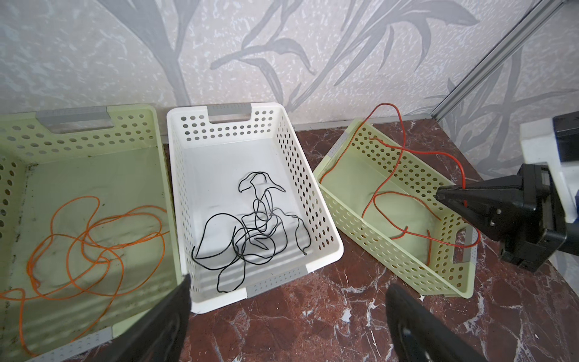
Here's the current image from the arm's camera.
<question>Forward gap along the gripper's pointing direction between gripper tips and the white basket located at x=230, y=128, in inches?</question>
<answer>about 13.7 inches</answer>
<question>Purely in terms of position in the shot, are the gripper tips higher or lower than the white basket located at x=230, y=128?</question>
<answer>lower</answer>
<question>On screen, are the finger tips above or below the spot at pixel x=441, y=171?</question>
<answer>below</answer>
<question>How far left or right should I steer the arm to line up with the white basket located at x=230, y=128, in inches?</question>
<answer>4.4 inches left</answer>
